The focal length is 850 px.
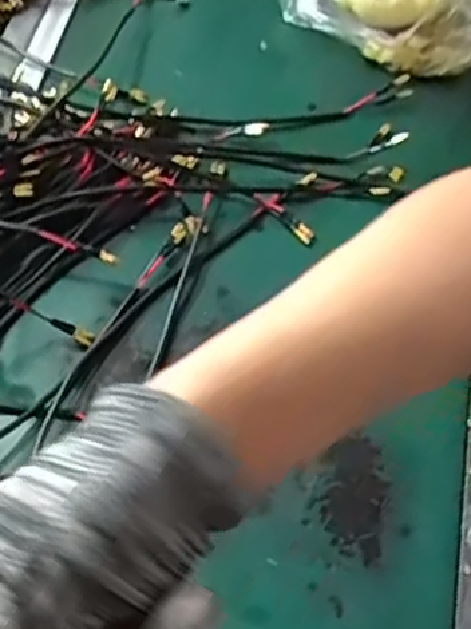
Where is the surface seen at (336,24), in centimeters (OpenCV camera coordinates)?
(6.1, -17.8, 54.1)

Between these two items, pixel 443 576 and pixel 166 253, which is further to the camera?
pixel 166 253

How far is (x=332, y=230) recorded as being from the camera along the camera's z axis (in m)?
0.475

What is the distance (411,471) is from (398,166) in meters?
0.188

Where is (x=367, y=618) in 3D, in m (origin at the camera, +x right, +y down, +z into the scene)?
(0.056, 0.130, 0.361)

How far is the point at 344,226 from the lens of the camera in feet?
1.560

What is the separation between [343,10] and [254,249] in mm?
192

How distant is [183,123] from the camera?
0.505 m

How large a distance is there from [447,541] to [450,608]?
3.0cm

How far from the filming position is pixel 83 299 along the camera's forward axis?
0.439m

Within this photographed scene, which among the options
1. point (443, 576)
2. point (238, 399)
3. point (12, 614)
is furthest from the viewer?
point (443, 576)

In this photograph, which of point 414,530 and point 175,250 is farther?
point 175,250

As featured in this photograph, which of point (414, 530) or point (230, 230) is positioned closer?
point (414, 530)

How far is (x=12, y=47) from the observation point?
53.6 cm

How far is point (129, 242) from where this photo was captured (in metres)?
0.465

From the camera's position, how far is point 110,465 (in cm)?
21.4

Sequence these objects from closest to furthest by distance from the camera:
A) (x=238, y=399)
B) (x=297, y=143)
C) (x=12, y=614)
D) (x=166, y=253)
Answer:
1. (x=12, y=614)
2. (x=238, y=399)
3. (x=166, y=253)
4. (x=297, y=143)

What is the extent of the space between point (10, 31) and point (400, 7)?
248 mm

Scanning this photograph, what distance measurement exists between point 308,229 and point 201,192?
0.063 metres

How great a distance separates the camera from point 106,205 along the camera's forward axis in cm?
46.0

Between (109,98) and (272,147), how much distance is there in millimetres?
99

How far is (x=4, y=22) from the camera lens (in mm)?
559

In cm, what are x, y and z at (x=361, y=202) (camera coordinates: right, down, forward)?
(6.9, -6.2, 48.4)
